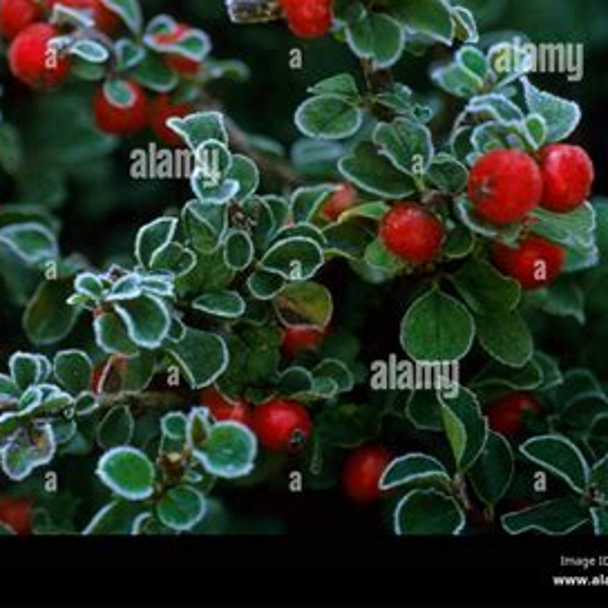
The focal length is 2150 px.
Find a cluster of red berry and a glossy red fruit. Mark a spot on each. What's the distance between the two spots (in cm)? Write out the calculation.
Cluster of red berry: at (526, 193), depth ≈ 23.5 cm
Glossy red fruit: at (506, 186), depth ≈ 23.5 cm
Gap across the image ≈ 0.2 cm
Depth gap = 23.5 - 23.5 = 0.0 cm
Straight-line distance = √(gap across the image² + depth gap²) = √(0.2² + 0.0²) = 0.2 cm
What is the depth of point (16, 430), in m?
0.238
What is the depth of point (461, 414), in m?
0.247
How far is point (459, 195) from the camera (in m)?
0.243
